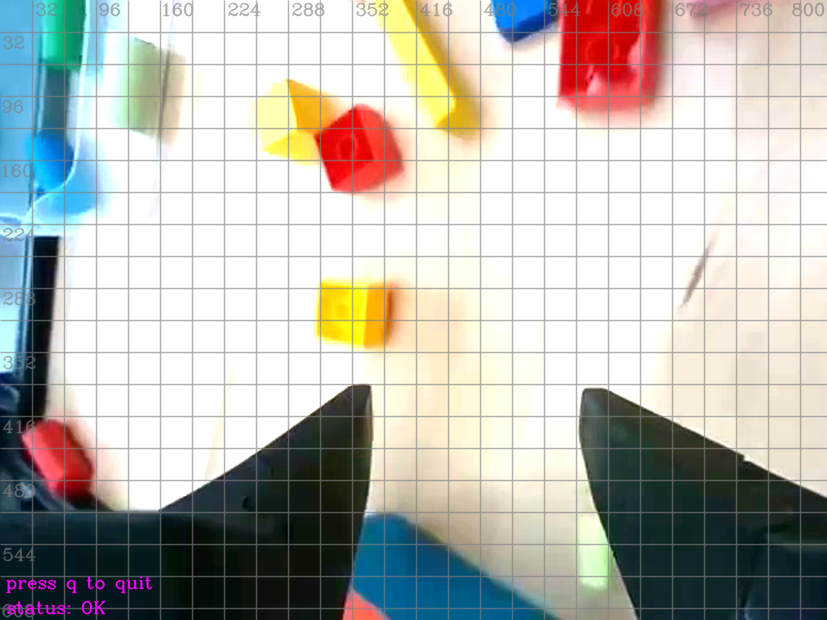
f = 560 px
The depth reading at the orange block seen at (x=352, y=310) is 10.9 inches.
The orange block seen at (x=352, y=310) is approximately 1.6 inches in width.
